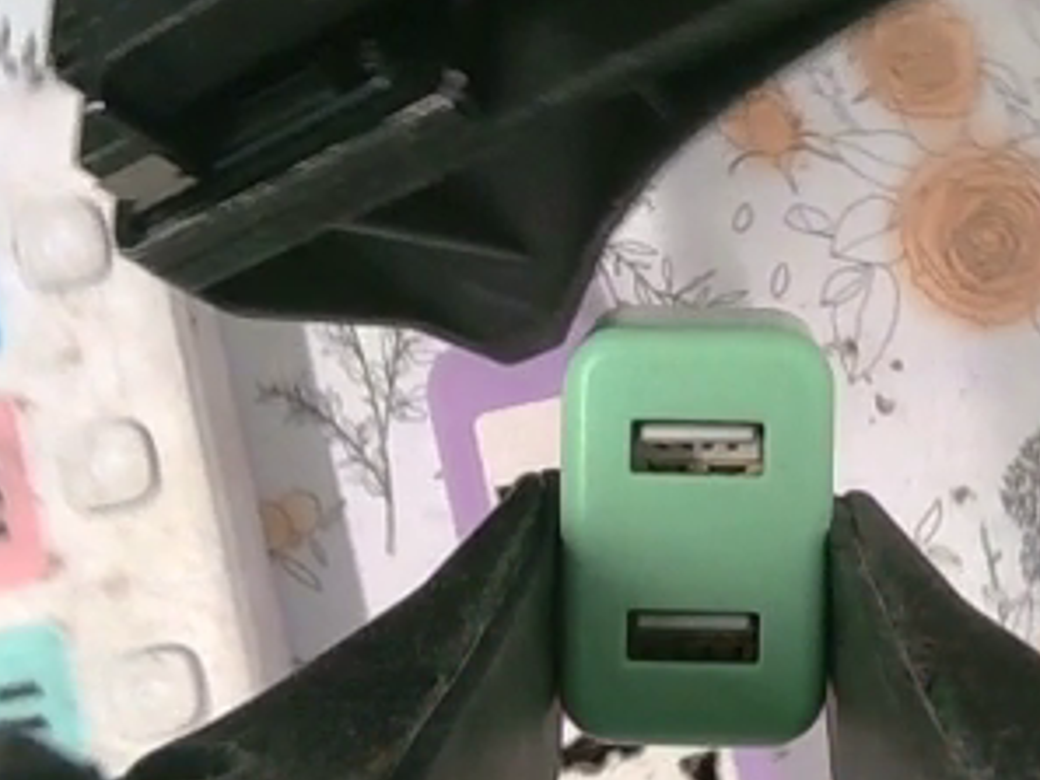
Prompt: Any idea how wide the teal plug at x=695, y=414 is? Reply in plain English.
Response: To fit around the teal plug at x=695, y=414, the fingers should spread 2.5 centimeters.

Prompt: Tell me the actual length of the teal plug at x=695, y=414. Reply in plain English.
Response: In real life, the teal plug at x=695, y=414 is about 4.1 centimeters long.

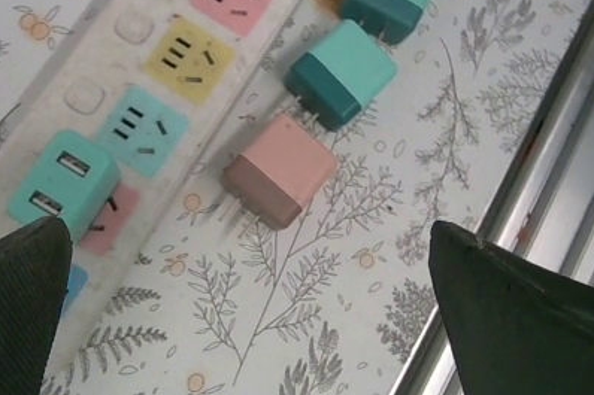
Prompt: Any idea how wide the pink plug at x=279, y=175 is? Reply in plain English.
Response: To fit around the pink plug at x=279, y=175, the fingers should spread 4.9 centimeters.

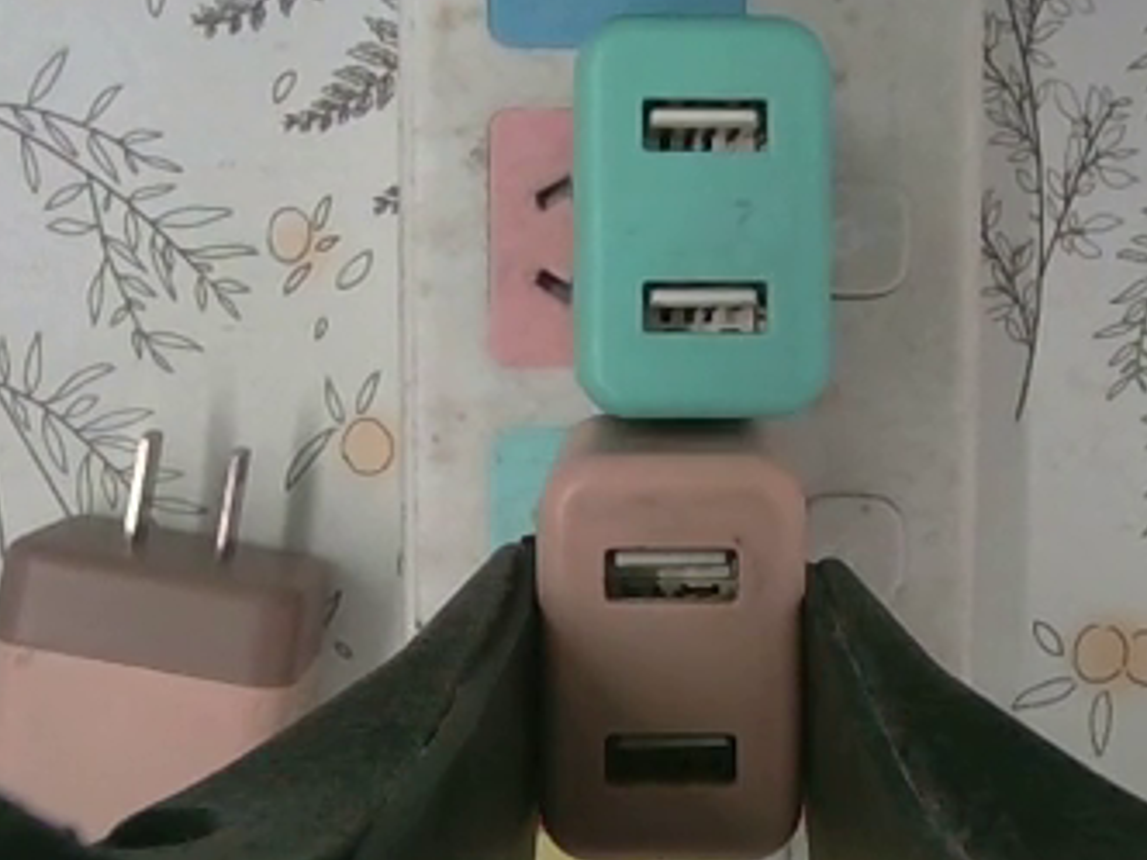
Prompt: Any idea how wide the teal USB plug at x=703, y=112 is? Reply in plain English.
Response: To fit around the teal USB plug at x=703, y=112, the fingers should spread 2.5 centimeters.

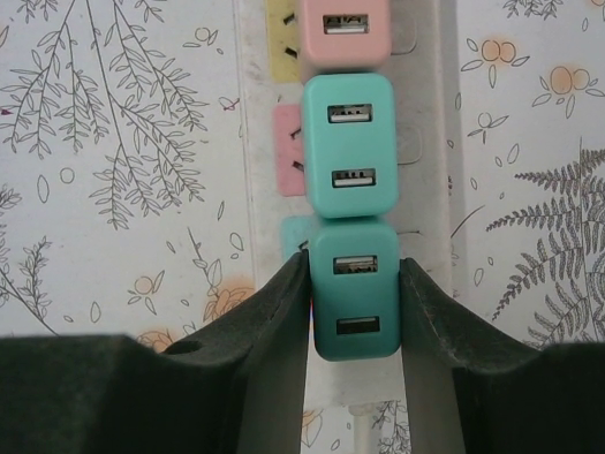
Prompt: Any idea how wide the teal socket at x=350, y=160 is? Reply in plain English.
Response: To fit around the teal socket at x=350, y=160, the fingers should spread 2.5 centimeters.

